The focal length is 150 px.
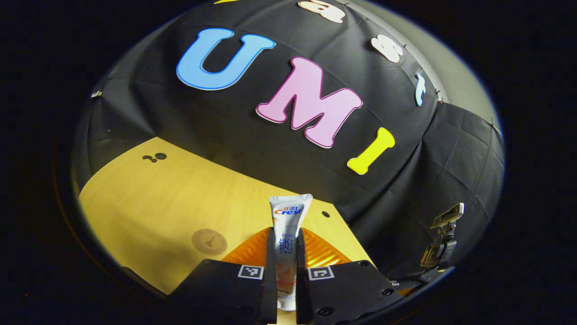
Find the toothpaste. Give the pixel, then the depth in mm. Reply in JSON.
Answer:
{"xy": [289, 225], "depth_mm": 120}

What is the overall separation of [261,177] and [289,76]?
520 millimetres

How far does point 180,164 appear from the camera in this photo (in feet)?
1.564

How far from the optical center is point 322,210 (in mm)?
756

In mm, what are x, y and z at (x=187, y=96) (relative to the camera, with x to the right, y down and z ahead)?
(-377, -298, 380)

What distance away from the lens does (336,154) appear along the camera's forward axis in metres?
0.639

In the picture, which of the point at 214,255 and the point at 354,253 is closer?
the point at 214,255

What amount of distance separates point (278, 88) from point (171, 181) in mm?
525

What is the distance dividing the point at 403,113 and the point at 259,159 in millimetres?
780

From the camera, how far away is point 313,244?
10.1 centimetres

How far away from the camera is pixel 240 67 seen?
35.6 centimetres

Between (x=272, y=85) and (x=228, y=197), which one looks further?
(x=228, y=197)

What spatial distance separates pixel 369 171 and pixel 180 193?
89.3cm

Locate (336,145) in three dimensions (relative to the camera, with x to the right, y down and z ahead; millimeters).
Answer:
(216, -107, 614)

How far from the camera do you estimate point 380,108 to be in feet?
1.708

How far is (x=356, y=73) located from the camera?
42.9 cm

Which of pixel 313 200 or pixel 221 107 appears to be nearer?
pixel 221 107

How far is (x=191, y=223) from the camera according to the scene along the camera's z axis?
30.7 cm
